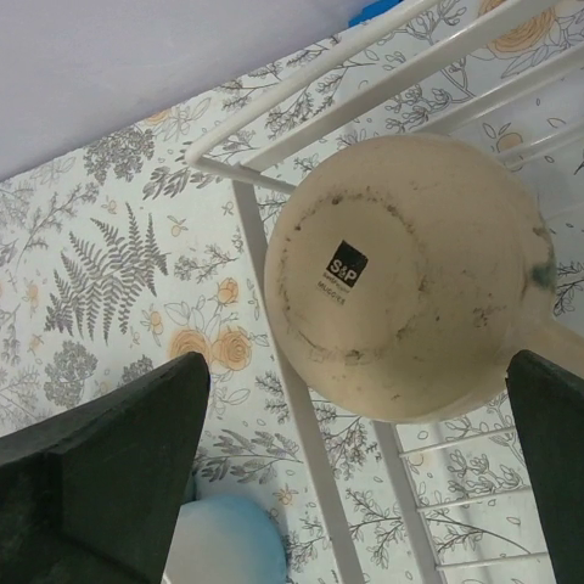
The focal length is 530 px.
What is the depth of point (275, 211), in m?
0.335
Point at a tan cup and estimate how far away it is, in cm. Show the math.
Position in the image: (410, 260)
Edge pixels: (447, 138), (464, 412)
Size in the image = √((464 - 447)² + (412 - 138)²) = 275 px
Actual size ≈ 8.2 cm
Depth = focal length × actual size / size in the image = 530 × 8.2 / 275 = 15.8 cm
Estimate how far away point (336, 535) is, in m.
0.190
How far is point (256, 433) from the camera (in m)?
0.342
